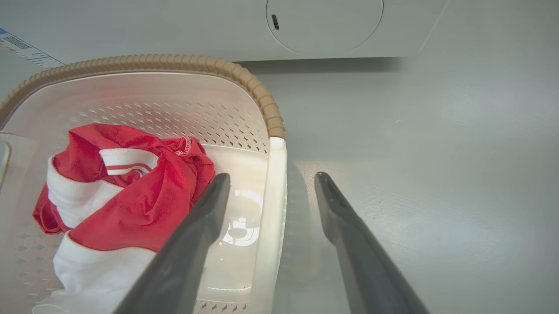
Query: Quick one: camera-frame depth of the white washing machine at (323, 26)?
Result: 22.7 cm
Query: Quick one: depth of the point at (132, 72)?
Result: 17.5 cm
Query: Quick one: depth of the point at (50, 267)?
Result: 21.2 cm
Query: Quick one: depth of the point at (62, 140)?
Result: 22.4 cm
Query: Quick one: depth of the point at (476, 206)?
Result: 22.8 cm
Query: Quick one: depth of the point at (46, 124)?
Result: 21.1 cm
